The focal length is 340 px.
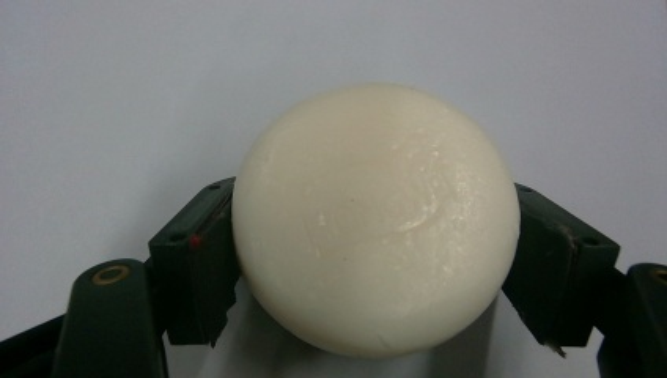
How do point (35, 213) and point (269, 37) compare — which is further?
point (269, 37)

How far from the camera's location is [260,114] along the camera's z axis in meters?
0.123

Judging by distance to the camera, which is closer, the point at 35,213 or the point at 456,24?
the point at 35,213

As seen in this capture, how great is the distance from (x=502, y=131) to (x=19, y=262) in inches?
6.42

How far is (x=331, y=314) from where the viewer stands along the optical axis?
0.209ft

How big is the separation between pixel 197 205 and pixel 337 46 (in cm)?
8.8

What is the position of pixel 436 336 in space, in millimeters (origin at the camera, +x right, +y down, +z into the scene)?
(19, 27, 63)

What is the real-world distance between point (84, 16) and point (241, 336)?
0.145 meters

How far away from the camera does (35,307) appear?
99 mm

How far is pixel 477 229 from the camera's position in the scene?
2.62 inches

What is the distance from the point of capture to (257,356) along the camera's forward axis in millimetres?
95

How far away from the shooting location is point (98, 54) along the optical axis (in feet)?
0.440

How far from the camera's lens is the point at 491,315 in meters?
0.098

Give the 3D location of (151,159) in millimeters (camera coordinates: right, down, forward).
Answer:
(-63, -10, 117)

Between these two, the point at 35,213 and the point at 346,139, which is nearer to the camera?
the point at 346,139

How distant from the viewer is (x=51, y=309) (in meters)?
0.099

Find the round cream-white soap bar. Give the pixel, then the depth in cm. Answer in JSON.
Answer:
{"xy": [376, 219], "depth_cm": 6.7}

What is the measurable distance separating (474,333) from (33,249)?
13.6cm
